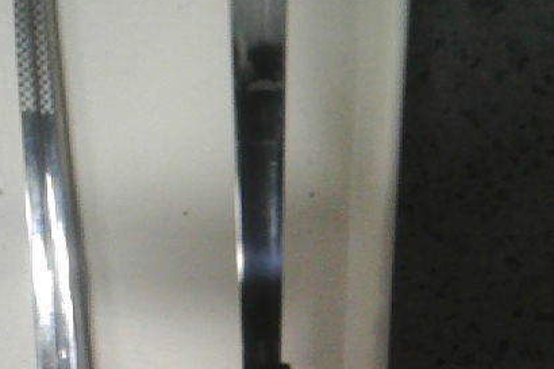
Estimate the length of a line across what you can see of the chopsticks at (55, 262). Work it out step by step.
True size ≈ 1.3 cm
Edge pixels: (30, 264), (82, 260)
Size in the image = √((82 - 30)² + (264 - 260)²) = 52 px
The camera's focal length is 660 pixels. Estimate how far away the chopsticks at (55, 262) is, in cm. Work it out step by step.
Distance = focal length · true size / size in the image = 660 · 1.3 / 52 = 16.5 cm
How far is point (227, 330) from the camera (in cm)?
15.7
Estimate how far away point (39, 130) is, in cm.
14.9
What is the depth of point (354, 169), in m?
0.143
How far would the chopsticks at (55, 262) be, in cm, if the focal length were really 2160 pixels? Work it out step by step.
Distance = focal length · true size / size in the image = 2160 · 1.3 / 52 = 54.0 cm
